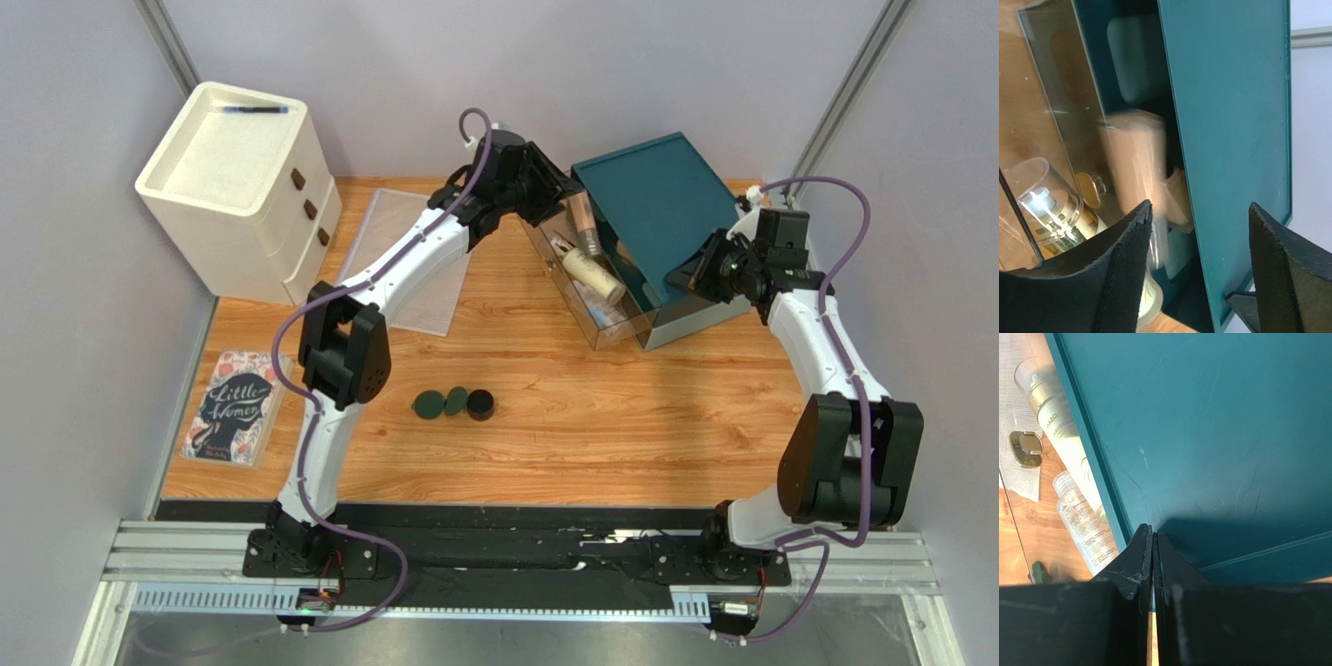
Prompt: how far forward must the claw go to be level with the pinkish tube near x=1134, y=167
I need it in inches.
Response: Approximately 2.8 in.

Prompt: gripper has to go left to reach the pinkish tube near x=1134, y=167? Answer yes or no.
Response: Yes.

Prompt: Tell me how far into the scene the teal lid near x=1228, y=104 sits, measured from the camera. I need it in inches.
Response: Approximately 10.3 in.

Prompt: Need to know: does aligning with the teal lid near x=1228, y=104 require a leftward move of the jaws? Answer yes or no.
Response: No.

